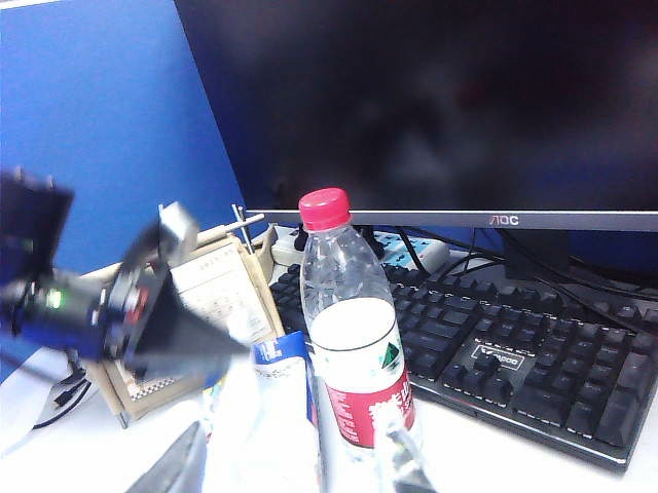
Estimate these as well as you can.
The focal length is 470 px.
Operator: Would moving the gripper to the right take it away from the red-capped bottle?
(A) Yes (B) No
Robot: B
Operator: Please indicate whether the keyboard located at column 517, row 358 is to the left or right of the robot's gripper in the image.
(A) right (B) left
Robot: A
